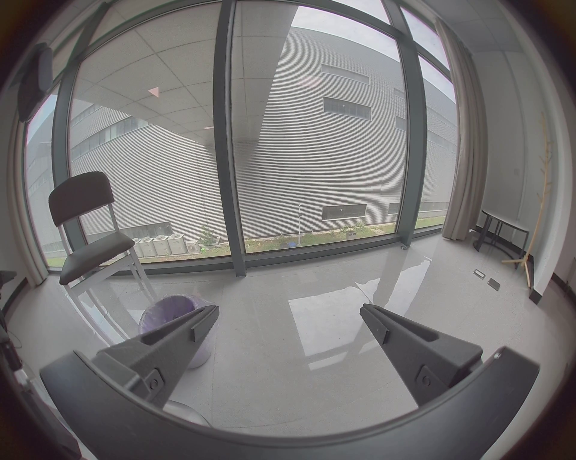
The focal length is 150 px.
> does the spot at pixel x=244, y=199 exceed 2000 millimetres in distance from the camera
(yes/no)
No.
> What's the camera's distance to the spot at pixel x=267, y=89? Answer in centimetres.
71.0 centimetres.
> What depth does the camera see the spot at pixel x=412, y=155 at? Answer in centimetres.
98.9 centimetres.
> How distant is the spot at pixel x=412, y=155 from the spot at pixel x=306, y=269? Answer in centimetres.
126.5 centimetres.
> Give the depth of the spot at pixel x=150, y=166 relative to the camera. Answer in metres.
0.731 metres.
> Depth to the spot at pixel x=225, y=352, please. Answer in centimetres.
50.5 centimetres.
